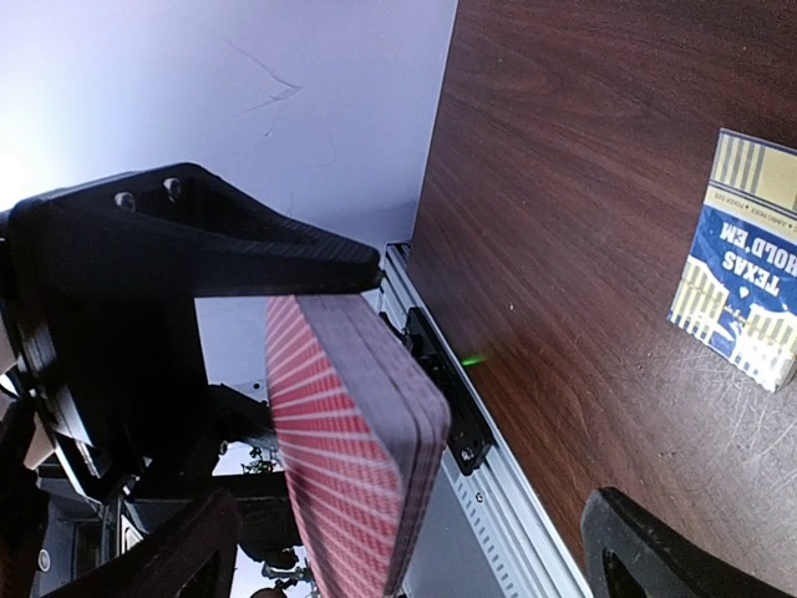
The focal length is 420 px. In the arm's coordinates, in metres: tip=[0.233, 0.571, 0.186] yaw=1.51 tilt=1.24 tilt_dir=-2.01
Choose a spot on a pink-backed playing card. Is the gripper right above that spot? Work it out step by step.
Pink-backed playing card: at (361, 417)
Spot straight below the gripper: (411, 522)
Error right in the picture ≈ 0.031 m (measured in the arm's xy plane; from this camera angle, the point appears left of the landing spot)
Error up in the picture ≈ 0.040 m
Picture right, in the arm's axes = (cos(yaw), sin(yaw)) = (cos(1.51), sin(1.51)) = (0.061, 0.998)
Picture up, in the arm's axes = (-sin(yaw), cos(yaw)) = (-0.998, 0.061)
Move = error right · picture right + error up · picture up = 0.031 · (0.061, 0.998) + 0.040 · (-0.998, 0.061) = (-0.038, 0.033) m
Target = tip + move = (0.233, 0.571) + (-0.038, 0.033) = (0.195, 0.604) m
Distance to move = √((-0.038)² + 0.033²) = 0.050 m
Lined up (within 0.02 m)? 0.050 ≥ 0.02, so no
